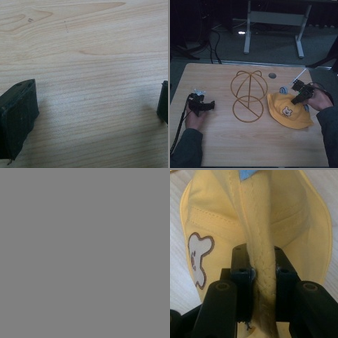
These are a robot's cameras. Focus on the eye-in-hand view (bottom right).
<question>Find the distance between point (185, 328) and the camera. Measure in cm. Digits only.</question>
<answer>6.1</answer>
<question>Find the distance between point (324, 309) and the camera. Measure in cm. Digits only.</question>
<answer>6.2</answer>
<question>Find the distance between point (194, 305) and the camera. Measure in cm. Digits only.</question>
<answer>22.4</answer>
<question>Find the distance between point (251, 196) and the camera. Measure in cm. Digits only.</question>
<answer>8.3</answer>
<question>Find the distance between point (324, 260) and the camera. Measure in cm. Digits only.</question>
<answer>22.8</answer>
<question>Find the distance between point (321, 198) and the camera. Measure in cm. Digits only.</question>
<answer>22.3</answer>
